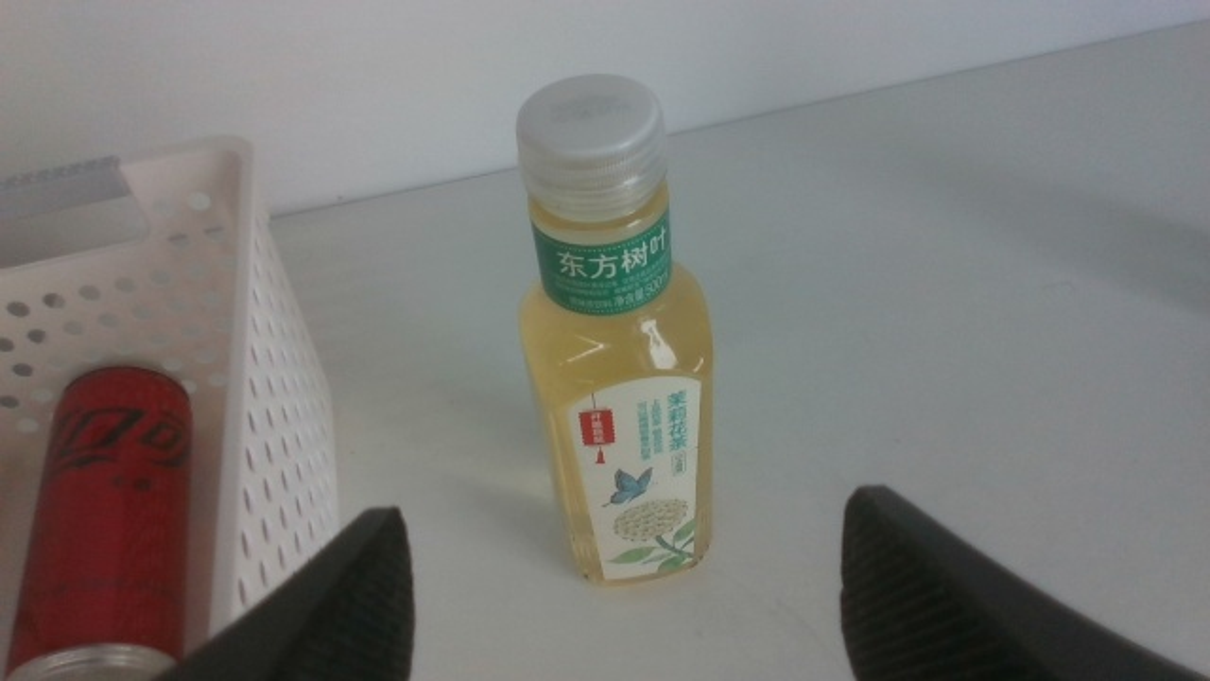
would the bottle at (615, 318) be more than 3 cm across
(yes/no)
yes
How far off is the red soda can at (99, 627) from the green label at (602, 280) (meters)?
0.19 m
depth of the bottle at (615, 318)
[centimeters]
24 cm
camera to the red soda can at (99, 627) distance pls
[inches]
10 in
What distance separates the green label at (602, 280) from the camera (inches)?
9 in
